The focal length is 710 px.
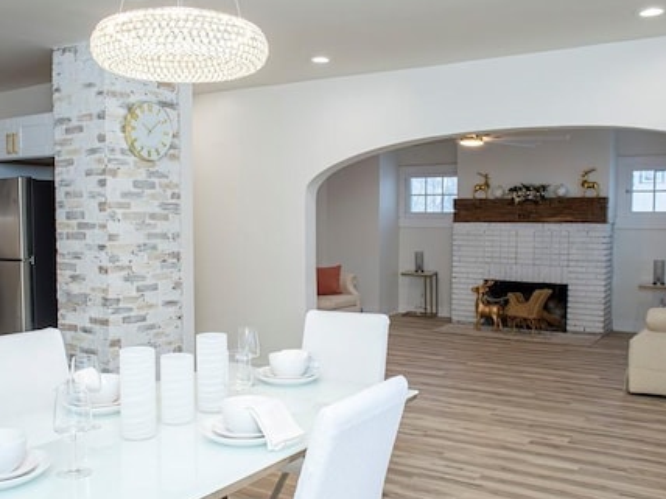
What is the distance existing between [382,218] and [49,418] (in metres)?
7.96

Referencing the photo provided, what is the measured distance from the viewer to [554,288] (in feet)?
29.3

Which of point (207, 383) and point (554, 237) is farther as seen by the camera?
point (554, 237)

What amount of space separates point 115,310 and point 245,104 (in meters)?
2.59

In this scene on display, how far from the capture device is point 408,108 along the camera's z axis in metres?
5.58

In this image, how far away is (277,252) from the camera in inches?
243

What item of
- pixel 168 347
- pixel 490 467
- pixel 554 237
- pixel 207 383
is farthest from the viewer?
pixel 554 237

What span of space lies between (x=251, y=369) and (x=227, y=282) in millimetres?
3922

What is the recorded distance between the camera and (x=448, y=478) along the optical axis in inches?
149

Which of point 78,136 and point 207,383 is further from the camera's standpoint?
point 78,136

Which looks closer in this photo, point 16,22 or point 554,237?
point 16,22

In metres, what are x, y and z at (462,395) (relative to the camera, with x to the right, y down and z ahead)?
(1.02, 1.16, 5.64)

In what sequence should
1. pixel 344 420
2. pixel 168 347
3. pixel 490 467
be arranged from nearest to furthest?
1. pixel 344 420
2. pixel 490 467
3. pixel 168 347

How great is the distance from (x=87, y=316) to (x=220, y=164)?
7.75 ft

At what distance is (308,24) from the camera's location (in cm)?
423

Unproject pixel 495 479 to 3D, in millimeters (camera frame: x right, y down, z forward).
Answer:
(858, 1221, 3782)

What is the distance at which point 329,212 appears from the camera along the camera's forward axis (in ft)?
33.8

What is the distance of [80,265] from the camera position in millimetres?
4585

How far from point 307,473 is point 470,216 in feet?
26.8

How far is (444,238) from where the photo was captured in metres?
10.2

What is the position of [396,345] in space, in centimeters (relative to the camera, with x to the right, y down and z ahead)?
(69, 107, 786)

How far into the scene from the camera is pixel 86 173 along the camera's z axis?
14.8 feet

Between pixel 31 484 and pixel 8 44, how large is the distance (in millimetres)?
3729
